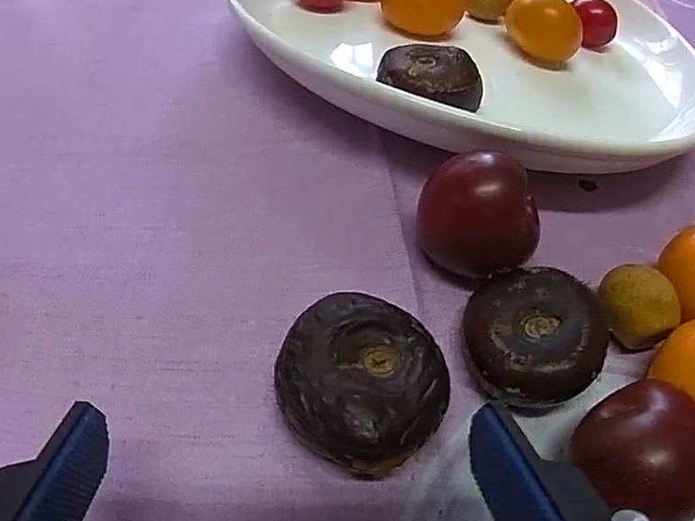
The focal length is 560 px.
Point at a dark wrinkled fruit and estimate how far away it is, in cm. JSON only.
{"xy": [363, 384], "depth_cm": 12.6}
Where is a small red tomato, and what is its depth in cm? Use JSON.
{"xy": [600, 18], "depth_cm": 25.9}
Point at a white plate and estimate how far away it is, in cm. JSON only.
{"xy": [630, 105], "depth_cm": 23.7}
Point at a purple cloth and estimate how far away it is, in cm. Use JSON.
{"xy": [49, 187], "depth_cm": 19.3}
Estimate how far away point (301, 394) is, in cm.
12.6
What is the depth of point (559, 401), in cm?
13.1
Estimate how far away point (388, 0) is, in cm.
25.4
